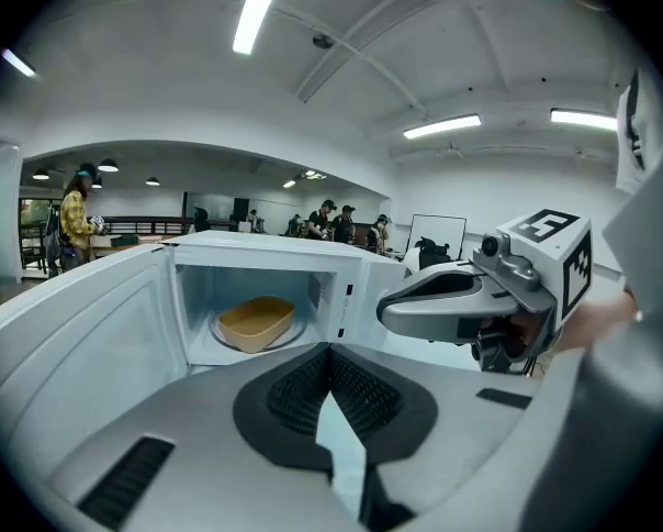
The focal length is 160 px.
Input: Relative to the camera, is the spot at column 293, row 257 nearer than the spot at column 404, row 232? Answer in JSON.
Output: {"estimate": true}
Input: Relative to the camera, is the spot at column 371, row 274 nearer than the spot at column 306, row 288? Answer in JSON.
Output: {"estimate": true}
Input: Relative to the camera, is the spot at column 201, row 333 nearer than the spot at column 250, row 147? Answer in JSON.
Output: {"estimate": true}
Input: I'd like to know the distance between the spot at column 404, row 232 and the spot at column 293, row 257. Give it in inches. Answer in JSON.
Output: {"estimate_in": 160.7}
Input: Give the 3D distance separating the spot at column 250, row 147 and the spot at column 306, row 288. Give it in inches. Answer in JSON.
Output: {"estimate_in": 104.6}
